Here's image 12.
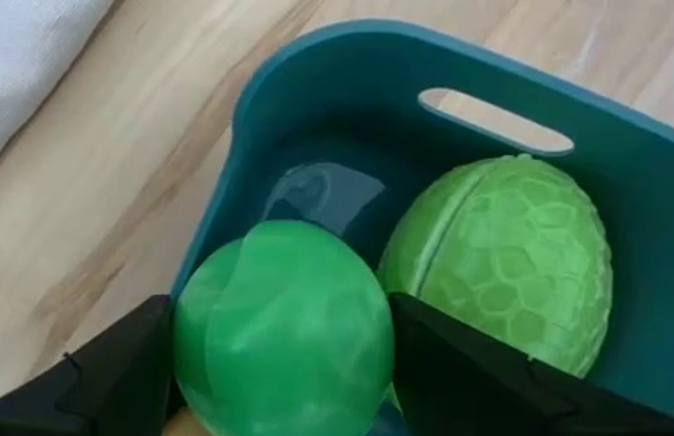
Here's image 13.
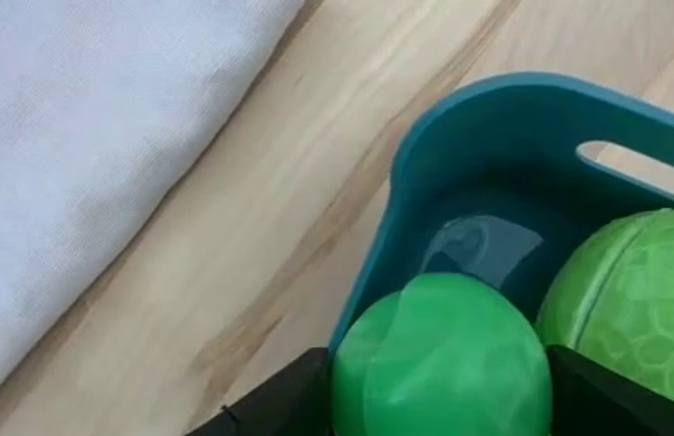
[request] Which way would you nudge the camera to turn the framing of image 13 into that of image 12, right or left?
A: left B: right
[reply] B
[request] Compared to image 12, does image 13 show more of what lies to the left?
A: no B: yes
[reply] B
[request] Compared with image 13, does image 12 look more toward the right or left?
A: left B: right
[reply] B
